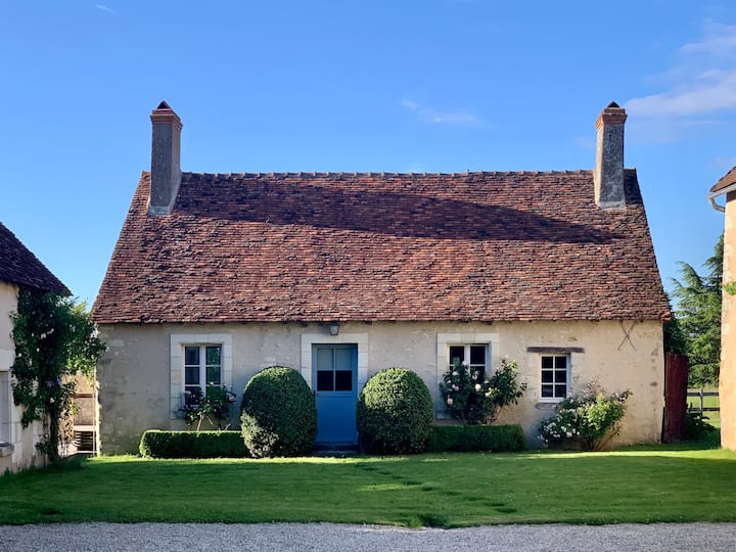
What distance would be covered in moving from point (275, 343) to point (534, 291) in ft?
17.4

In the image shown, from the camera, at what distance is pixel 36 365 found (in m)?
13.9

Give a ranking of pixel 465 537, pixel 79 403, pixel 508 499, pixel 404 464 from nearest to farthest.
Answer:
pixel 465 537
pixel 508 499
pixel 404 464
pixel 79 403

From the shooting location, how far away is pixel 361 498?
10688mm

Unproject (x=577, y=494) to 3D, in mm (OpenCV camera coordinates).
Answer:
(2638, 2754, 10758)

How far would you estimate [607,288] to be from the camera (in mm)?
17203

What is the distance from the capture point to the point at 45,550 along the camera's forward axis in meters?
7.81

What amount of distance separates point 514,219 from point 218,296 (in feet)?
21.9

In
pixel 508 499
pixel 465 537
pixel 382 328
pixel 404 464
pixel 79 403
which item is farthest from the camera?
pixel 79 403

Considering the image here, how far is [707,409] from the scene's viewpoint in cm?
2580

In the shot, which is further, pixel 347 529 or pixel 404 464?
pixel 404 464

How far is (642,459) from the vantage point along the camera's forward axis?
14.0 metres

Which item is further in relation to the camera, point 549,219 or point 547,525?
point 549,219

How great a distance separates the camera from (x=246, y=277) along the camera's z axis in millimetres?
17562

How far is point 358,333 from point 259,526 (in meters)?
8.24

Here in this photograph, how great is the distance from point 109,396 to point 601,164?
455 inches

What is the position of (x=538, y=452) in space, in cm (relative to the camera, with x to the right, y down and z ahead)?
(320, 332, 1605)

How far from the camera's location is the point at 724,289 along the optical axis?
1498cm

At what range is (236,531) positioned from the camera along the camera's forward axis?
340 inches

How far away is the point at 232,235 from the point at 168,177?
203cm

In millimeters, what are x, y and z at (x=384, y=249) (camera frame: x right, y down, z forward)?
(360, -556, 18172)

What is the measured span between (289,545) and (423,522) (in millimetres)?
1889
